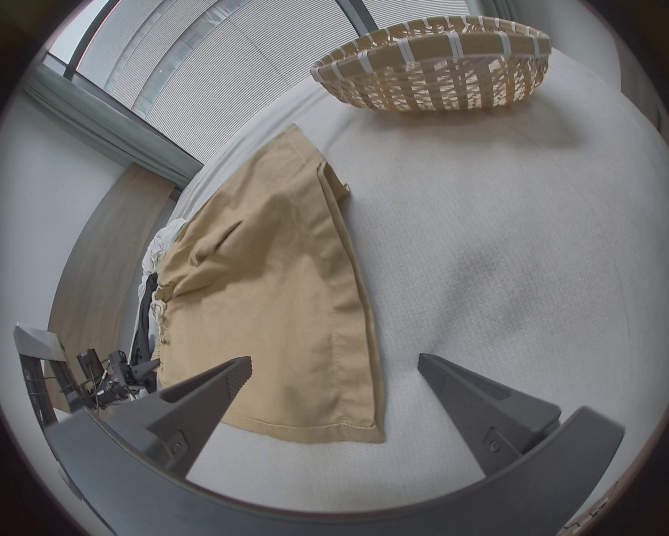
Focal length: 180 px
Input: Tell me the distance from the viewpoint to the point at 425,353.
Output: 7.8 centimeters.
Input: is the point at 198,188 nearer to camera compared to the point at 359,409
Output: No.
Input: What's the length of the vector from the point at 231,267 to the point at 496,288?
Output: 21.9 centimeters.
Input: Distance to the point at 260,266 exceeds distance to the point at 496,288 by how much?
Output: 9.5 centimeters.
